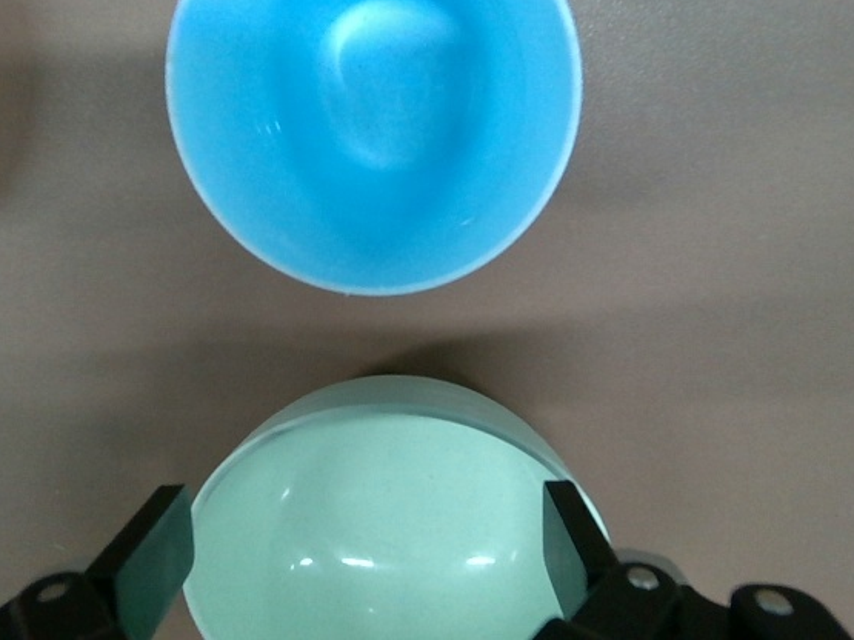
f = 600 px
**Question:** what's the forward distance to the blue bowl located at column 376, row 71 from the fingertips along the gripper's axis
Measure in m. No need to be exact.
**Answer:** The blue bowl located at column 376, row 71: 0.03 metres.

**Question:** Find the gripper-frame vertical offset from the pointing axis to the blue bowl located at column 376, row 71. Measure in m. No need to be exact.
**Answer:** Looks like 0.12 metres up.

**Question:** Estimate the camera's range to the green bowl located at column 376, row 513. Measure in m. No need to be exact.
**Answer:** It's 0.22 metres away.

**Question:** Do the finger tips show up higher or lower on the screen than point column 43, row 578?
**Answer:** The finger tips are higher in the image.

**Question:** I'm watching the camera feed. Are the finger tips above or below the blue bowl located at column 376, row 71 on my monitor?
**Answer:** The finger tips appear below the blue bowl located at column 376, row 71 in the photo.

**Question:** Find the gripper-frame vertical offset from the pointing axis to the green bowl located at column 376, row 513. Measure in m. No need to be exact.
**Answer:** The gripper should go 0.04 metres down.

